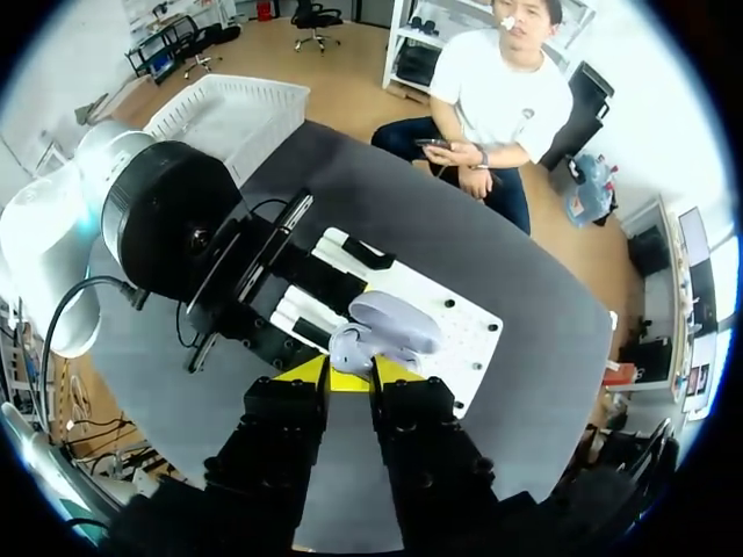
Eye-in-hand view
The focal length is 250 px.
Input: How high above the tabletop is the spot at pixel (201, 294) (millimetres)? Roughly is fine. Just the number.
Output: 202
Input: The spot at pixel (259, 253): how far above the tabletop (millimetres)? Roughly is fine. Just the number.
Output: 197
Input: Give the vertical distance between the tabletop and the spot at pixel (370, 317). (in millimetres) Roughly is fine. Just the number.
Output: 200
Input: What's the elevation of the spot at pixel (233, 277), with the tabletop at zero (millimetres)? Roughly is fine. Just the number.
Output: 199
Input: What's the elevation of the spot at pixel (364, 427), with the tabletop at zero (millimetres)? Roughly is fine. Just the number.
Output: 0
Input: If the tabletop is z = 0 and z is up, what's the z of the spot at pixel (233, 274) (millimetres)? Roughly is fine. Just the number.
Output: 199
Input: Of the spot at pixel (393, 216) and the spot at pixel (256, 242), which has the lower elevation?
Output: spot at pixel (393, 216)
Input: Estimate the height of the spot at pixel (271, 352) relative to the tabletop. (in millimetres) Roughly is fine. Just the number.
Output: 190
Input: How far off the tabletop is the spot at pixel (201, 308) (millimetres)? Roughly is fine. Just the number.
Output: 201
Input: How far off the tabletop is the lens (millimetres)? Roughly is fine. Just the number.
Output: 321
